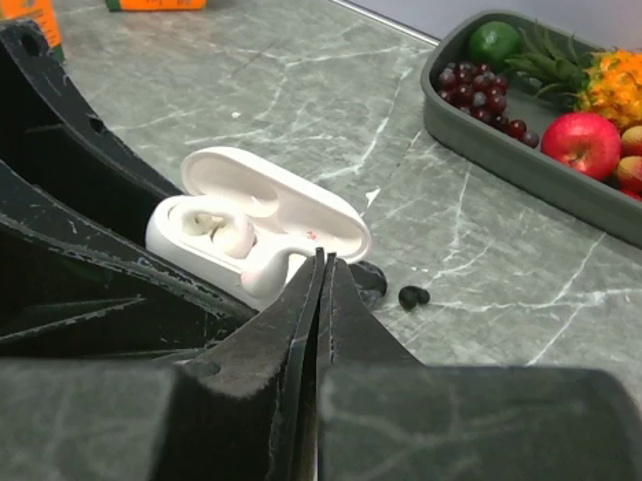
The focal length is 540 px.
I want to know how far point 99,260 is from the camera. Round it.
0.15 m

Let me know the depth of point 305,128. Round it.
0.59 m

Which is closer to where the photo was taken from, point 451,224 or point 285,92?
point 451,224

